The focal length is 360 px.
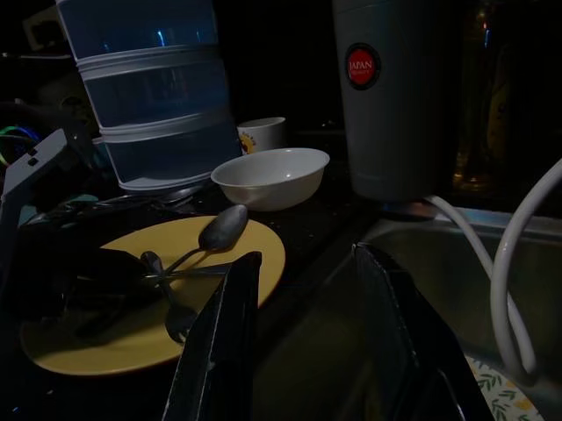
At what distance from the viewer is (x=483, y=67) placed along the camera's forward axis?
1.202 ft

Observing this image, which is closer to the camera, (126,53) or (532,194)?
(532,194)

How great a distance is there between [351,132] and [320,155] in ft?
0.184

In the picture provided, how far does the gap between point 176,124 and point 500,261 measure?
46.9cm

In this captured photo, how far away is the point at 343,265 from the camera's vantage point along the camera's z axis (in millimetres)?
375

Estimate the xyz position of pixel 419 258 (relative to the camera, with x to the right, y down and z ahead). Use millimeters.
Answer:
(167, 68, 418)

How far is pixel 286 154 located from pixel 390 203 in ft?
0.550

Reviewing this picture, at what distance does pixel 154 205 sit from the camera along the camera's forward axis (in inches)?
20.62

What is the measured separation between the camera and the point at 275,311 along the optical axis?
29.2cm

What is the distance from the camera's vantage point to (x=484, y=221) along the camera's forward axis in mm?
383

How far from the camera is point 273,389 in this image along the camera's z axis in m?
0.282

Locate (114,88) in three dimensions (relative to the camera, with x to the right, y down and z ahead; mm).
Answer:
(-255, -175, 542)

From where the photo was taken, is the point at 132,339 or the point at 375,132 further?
the point at 375,132

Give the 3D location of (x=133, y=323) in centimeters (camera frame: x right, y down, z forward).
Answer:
(-11.4, 9.6, 27.4)

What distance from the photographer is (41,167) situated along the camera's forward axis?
0.680 feet

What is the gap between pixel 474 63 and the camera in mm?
368

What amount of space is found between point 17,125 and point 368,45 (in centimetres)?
55.3

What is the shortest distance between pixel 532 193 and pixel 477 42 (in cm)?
18.8

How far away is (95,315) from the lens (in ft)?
0.940

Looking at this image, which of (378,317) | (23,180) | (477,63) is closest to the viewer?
(378,317)

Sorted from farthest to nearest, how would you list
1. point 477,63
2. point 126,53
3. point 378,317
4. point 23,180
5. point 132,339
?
point 126,53, point 477,63, point 132,339, point 23,180, point 378,317

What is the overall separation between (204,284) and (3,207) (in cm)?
15.8

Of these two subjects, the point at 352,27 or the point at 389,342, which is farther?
the point at 352,27
